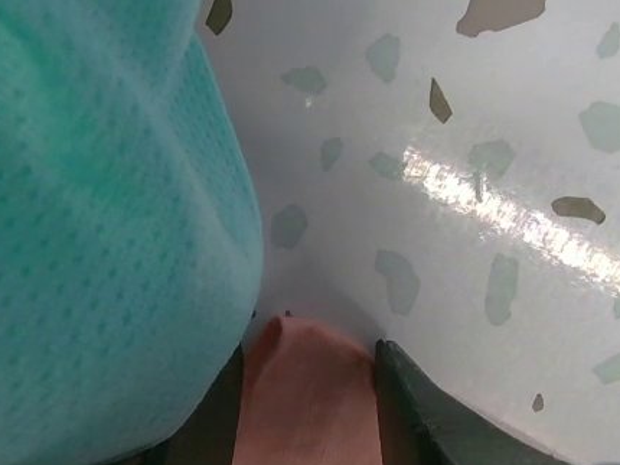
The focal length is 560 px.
Question: What's the z-distance of the surface at (9, 260) from the camera? Measure in meters. Tell me briefly.
Answer: It's about 0.063 m away.

Question: I'd like to know how much farther the surface at (459, 42) is than the surface at (9, 393) from where the camera is. Measure in meters. Tell me briefly.
Answer: That's about 0.073 m.

Question: Which is the far one, the surface at (397, 448) or the surface at (462, 120)? Tell me briefly.
Answer: The surface at (462, 120), by depth.

Question: In the actual world, the surface at (397, 448) is how far from the surface at (589, 409)? Measure in meters. Tell me briefly.
Answer: roughly 0.082 m

Question: depth from camera for the surface at (404, 267)
Measure in meters. Tell me briefly.
Answer: Somewhere near 0.146 m.

Question: I'm checking: the surface at (589, 409) further than 0.07 m from the camera?
Answer: yes

